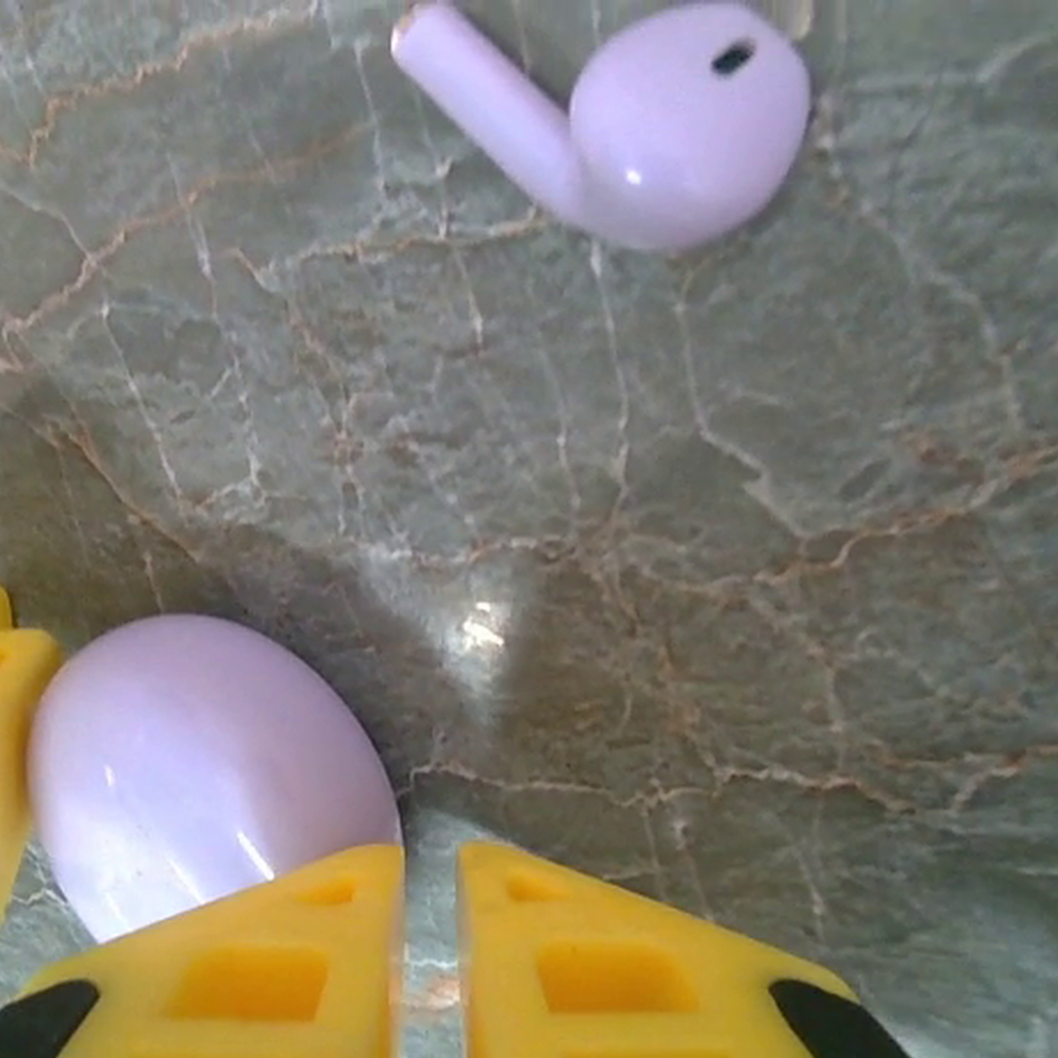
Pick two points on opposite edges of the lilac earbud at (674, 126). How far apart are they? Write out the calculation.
Physical size ≈ 2.6 cm
Opposite edges: (458, 126), (806, 126)
Size in pixels = 806 - 458 = 348 px
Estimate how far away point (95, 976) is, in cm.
6.4
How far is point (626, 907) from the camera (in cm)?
7.5
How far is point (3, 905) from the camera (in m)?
0.103
